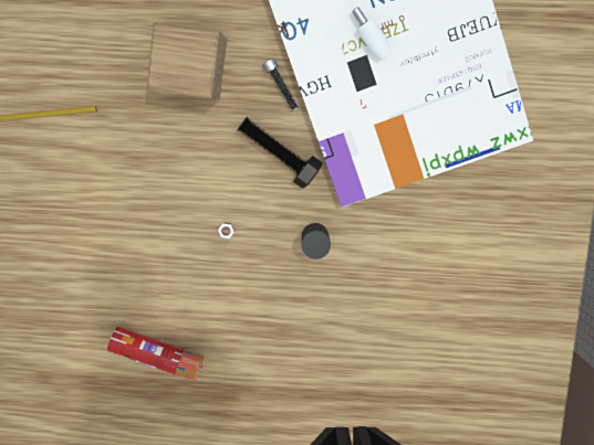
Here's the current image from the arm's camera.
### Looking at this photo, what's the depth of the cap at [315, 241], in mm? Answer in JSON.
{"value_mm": 361}

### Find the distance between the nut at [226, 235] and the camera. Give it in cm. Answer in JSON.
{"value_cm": 38.4}

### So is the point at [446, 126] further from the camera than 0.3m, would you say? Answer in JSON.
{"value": true}

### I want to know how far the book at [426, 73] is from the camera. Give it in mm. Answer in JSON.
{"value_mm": 354}

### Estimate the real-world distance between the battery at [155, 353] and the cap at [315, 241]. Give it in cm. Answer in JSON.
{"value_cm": 13.7}

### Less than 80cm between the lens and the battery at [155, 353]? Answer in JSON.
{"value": true}

